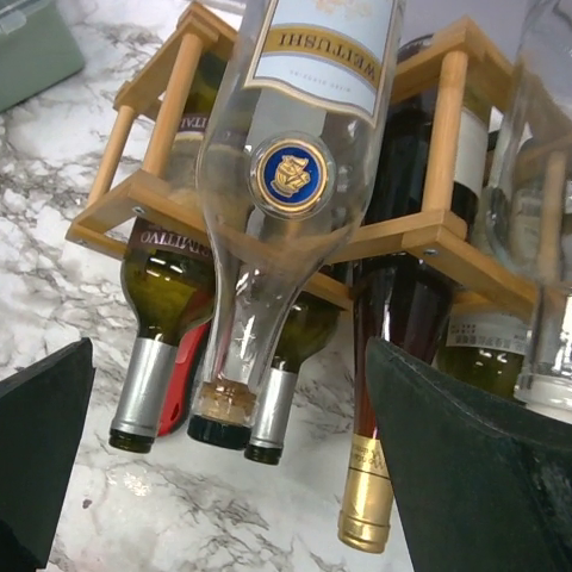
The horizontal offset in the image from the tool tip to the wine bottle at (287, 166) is 2.4 cm to the right.
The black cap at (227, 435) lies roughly 6.6 cm from the fingertips.
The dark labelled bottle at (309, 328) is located 20.7 cm from the end effector's fingertips.
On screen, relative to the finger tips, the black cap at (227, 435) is lower.
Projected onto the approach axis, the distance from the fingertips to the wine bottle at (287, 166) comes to 8.4 cm.
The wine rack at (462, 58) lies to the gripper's right.
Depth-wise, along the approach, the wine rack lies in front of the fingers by 16.2 cm.
